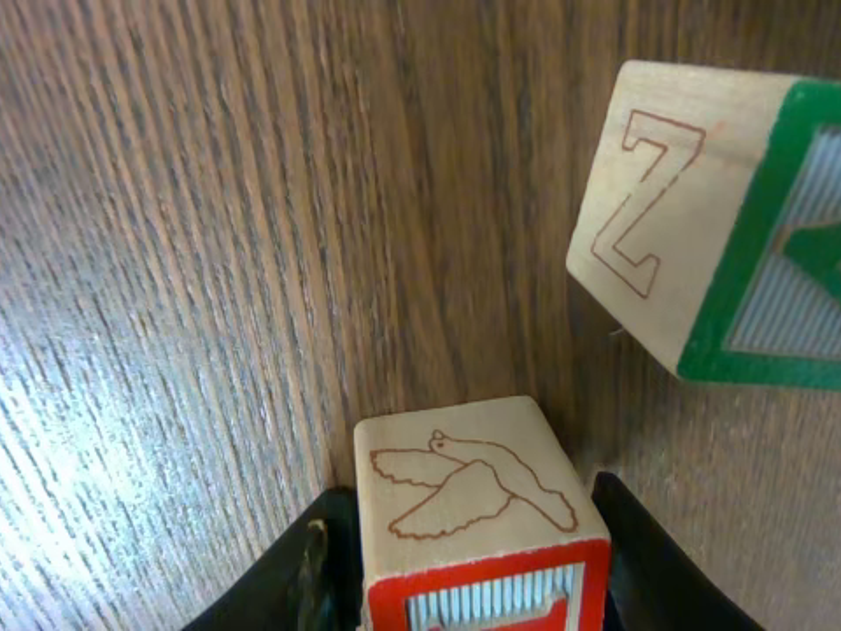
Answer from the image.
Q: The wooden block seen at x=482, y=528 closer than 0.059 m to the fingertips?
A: Yes.
